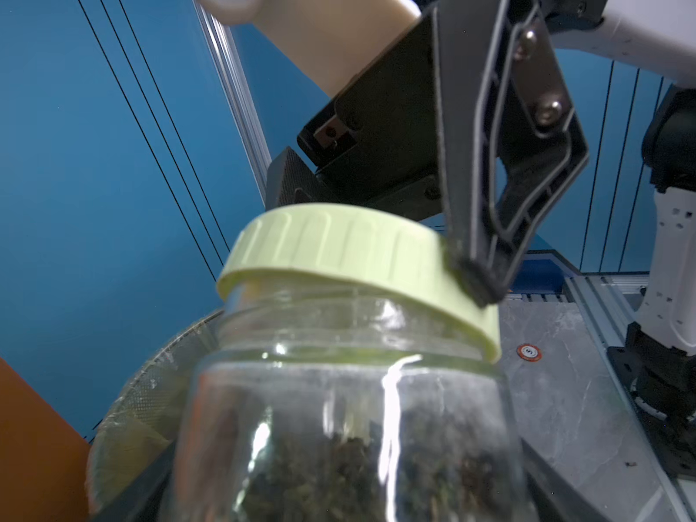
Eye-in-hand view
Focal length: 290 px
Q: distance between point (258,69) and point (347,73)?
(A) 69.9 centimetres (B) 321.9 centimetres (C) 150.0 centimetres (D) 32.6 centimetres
(A) 69.9 centimetres

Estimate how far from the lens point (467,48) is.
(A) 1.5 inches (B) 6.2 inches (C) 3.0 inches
(C) 3.0 inches

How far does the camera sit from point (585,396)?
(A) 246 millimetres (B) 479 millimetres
(B) 479 millimetres

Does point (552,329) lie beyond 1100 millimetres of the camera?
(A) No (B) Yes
(A) No

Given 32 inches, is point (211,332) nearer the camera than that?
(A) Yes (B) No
(A) Yes

